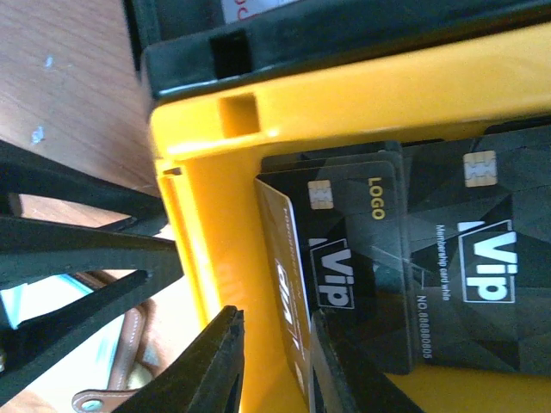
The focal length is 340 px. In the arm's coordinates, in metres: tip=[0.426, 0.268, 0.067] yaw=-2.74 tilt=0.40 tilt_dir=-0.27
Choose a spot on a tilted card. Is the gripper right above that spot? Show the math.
Tilted card: pixel (288, 284)
Spot straight below the gripper: (300, 285)
Error right in the image: about -0.004 m
Error up in the image: about -0.002 m
Image right, in the arm's axes = (cos(yaw), sin(yaw)) = (cos(-2.74), sin(-2.74)) = (-0.920, -0.391)
Image up, in the arm's axes = (-sin(yaw), cos(yaw)) = (0.391, -0.920)
Move = error right * image right + error up * image up = -0.004 * (-0.920, -0.391) + (-0.002) * (0.391, -0.920) = (0.003, 0.003) m
Target = tip + move = (0.426, 0.268) + (0.003, 0.003) = (0.429, 0.271) m
Distance to move = sqrt(0.003^2 + 0.003^2) = 0.004 m
Lined up (within 0.02 m)? 0.004 < 0.02, so yes
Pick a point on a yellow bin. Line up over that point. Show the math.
Yellow bin: pixel (362, 95)
Spot straight below the gripper: (300, 285)
Error right in the image: about 0.022 m
Error up in the image: about 0.058 m
Image right, in the arm's axes = (cos(yaw), sin(yaw)) = (cos(-2.74), sin(-2.74)) = (-0.920, -0.391)
Image up, in the arm's axes = (-sin(yaw), cos(yaw)) = (0.391, -0.920)
Move = error right * image right + error up * image up = 0.022 * (-0.920, -0.391) + 0.058 * (0.391, -0.920) = (0.002, -0.062) m
Target = tip + move = (0.426, 0.268) + (0.002, -0.062) = (0.428, 0.206) m
Distance to move = sqrt(0.002^2 + (-0.062)^2) = 0.062 m
Lined up before moving (within 0.02 m)? 0.062 >= 0.02, so no
